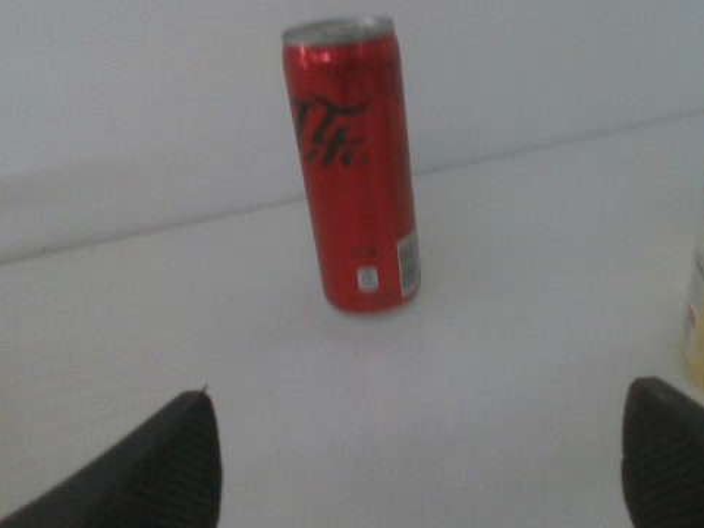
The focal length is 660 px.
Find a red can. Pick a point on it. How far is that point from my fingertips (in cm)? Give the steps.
Where the fingertips would meet: at (425, 427), depth ≈ 11.9 cm
Red can: at (341, 52), depth ≈ 27.5 cm
Forward = object depth − fingertip depth = 27.5 − 11.9 = 15.6 cm
Right of the fingertips ≈ -3.0 cm
Down from the fingertips ≈ -11.8 cm
Straight-line distance = √(forward² + right² + down²) = √(15.6² + (-3.0)² + (-11.8)²) = 19.8 cm
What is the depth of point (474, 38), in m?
0.494
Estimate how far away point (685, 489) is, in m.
0.096
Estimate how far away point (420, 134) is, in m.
0.519
